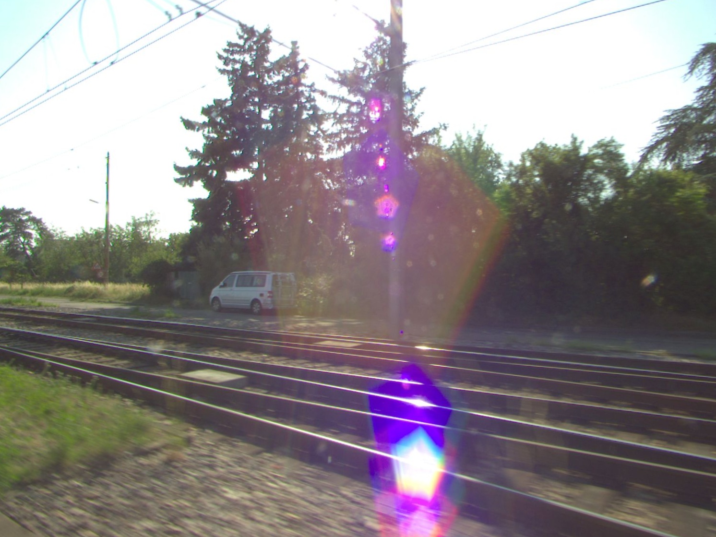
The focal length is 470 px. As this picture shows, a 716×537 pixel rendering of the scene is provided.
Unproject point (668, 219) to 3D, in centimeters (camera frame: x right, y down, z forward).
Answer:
(944, -144, 1371)

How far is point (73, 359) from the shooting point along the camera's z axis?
29.7ft

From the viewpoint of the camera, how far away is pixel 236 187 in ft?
115

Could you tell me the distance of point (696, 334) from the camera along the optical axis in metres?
12.8

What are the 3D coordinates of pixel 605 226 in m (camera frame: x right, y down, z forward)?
(7.55, -1.22, 13.86)

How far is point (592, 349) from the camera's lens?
9524 millimetres

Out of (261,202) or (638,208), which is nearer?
(638,208)

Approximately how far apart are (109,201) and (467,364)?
40.3m

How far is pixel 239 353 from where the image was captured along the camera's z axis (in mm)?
10276

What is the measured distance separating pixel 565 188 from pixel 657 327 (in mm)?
5099

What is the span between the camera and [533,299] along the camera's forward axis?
1700cm

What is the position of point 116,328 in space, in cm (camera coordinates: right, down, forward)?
(-743, 178, 1510)

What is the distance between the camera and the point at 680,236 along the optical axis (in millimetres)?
13640

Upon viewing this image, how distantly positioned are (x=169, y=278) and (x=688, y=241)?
31.1m

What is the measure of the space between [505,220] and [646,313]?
17.9 ft

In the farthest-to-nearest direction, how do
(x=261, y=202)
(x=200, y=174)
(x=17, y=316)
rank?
1. (x=200, y=174)
2. (x=261, y=202)
3. (x=17, y=316)

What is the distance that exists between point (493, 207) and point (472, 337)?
17.2ft

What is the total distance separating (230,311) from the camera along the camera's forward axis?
24.4m

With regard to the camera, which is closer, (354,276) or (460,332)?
(460,332)

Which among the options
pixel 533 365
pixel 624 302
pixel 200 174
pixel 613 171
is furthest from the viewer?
pixel 200 174

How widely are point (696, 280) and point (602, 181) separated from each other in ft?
13.7

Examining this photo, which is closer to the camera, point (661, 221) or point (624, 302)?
point (661, 221)

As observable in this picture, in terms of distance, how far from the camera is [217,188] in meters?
38.0
